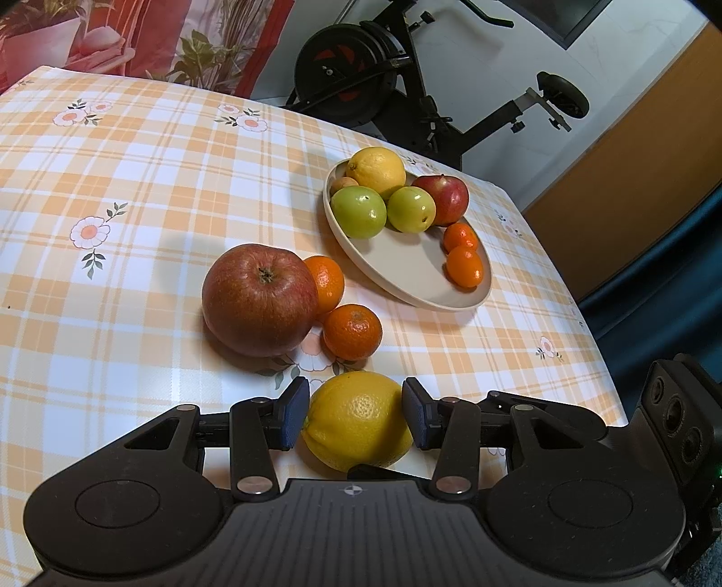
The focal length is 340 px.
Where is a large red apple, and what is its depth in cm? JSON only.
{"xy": [259, 298], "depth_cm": 16.0}
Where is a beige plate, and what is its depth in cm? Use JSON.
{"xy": [404, 263], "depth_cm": 30.7}
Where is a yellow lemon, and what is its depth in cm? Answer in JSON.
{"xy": [354, 422], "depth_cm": 14.3}
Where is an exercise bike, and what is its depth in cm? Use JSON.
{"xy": [349, 68], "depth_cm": 108.2}
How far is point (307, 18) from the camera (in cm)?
103.3
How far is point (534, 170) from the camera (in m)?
1.21
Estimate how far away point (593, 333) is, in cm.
80.3
